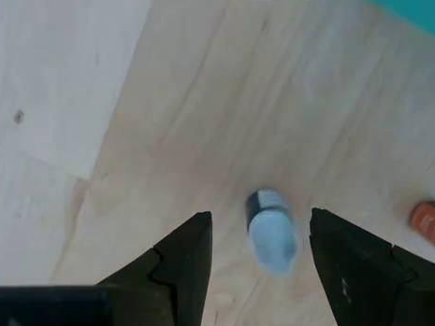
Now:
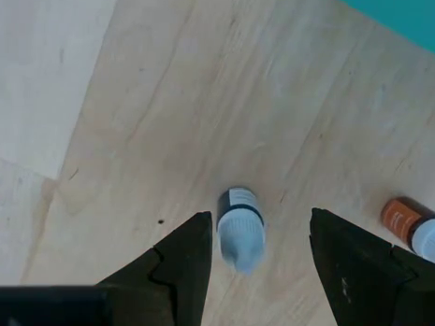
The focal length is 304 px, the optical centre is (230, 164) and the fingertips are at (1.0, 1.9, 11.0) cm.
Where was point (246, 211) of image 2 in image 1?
[277, 213]
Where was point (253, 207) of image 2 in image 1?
[283, 209]
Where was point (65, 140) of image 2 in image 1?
[98, 141]
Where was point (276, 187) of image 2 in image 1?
[304, 189]
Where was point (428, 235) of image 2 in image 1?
out of view
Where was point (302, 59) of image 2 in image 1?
[333, 61]
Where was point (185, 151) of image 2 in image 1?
[214, 154]
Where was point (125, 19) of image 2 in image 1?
[159, 21]
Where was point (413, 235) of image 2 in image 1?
out of view
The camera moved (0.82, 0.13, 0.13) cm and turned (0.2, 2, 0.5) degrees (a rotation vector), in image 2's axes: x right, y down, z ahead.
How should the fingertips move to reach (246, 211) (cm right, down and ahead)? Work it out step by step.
In image 1: (277, 213)
Lens distortion: small
Corrected for the turn = (277, 213) rotated by (-0.2, -2, -0.5) degrees = (267, 213)
Disparity in x = 267 - 246 = 21 px
Pixels from centre = 267 - 230 = 37 px
Depth = (focal length × move right - pixels from centre × move ahead) / disparity = (304 × 0.82 - 37 × 0.13) / 21 = (249.28 - 4.81) / 21 = 244.47 / 21 = 11.6 cm
Right of the camera = (x - centre x) × depth / focal length = (246 - 230) × 11.6 / 304 = 0.6 cm
Down from the camera = (y - centre y) × depth / focal length = (211 - 164) × 11.6 / 304 = 1.8 cm
Offset = (right, down, depth) - fingertips = (0.6, 1.8, 11.6) - (1.0, 1.9, 11.0) = (-0.4, -0.1, 0.6) cm
Is that point where the fingertips would close? maybe
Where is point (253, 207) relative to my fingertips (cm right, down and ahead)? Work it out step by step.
In image 1: (283, 209)
Lens distortion: small
Corrected for the turn = (283, 209) rotated by (-0.2, -2, -0.5) degrees = (273, 209)
Disparity in x = 273 - 253 = 20 px
Pixels from centre = 273 - 230 = 43 px
Depth = (focal length × move right - pixels from centre × move ahead) / disparity = (304 × 0.82 - 43 × 0.13) / 20 = (249.28 - 5.59) / 20 = 243.69 / 20 = 12.2 cm
Right of the camera = (x - centre x) × depth / focal length = (253 - 230) × 12.2 / 304 = 0.9 cm
Down from the camera = (y - centre y) × depth / focal length = (207 - 164) × 12.2 / 304 = 1.7 cm
Offset = (right, down, depth) - fingertips = (0.9, 1.7, 12.2) - (1.0, 1.9, 11.0) = (-0.1, -0.2, 1.2) cm
Is that point where the fingertips would close? maybe
